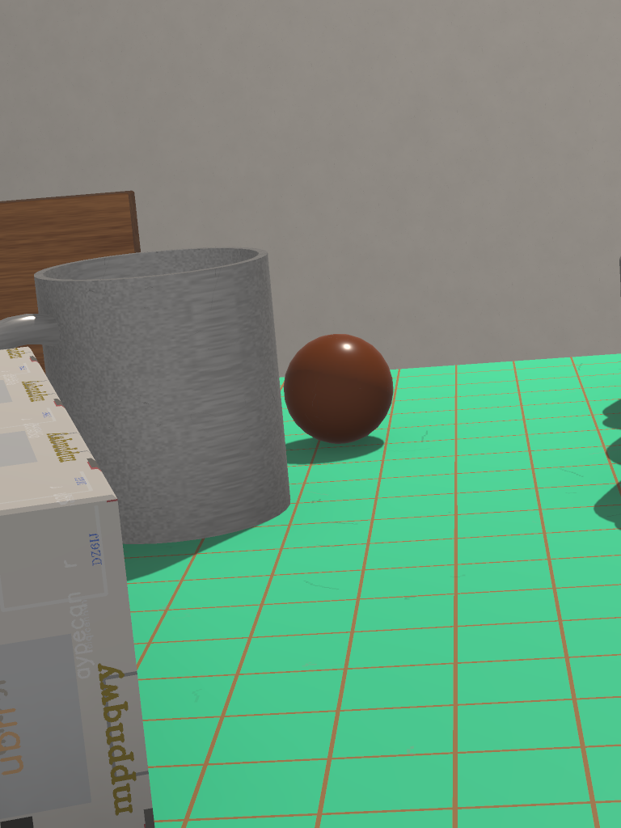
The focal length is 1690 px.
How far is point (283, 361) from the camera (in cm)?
401.8
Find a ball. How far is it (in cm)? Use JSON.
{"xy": [338, 388], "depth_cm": 63.8}
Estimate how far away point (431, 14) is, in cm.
374.3
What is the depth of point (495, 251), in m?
3.821
